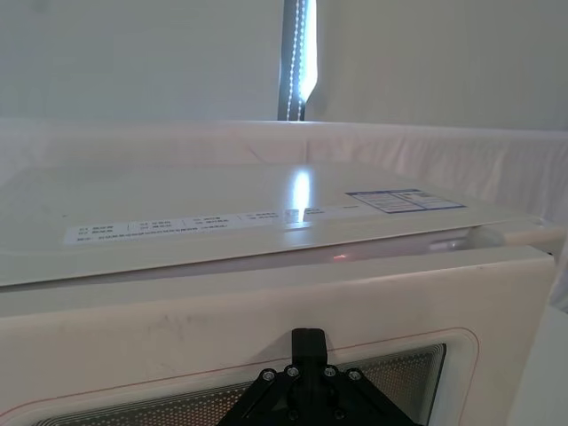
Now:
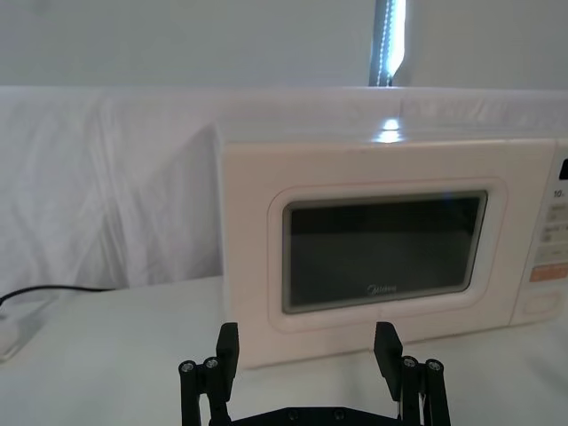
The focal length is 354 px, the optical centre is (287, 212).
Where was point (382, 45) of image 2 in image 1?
[291, 67]
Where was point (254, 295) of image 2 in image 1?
out of view
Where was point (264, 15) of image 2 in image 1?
[138, 20]
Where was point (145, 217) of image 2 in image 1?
out of view
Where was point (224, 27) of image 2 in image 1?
[80, 32]
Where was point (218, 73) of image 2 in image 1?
[75, 92]
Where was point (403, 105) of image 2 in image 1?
[310, 146]
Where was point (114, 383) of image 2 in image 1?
out of view
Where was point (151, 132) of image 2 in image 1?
out of view
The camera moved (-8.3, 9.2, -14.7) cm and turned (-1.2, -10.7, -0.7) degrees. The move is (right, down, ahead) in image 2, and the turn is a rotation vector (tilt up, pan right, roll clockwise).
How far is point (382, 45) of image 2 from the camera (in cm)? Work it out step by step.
In image 1: (291, 67)
Lens distortion: small
With the camera's turn undone = (291, 67) rotated by (1.2, 10.7, 0.7) degrees = (360, 56)
Parallax in x = 360 − 382 = -22 px
Pixels from centre = 360 − 287 = 73 px
Depth = (focal length × move right − pixels from centre × move ahead) ÷ parallax = (354 × (-8.3) − 73 × (-14.7)) ÷ (-22) = (-2938.2 − (-1073.1)) ÷ (-22) = -1865.1 ÷ (-22) = 84.8 cm
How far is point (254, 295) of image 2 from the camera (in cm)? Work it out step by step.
In image 1: out of view, so can't triangulate
Estimated depth ≈ 35.1 cm
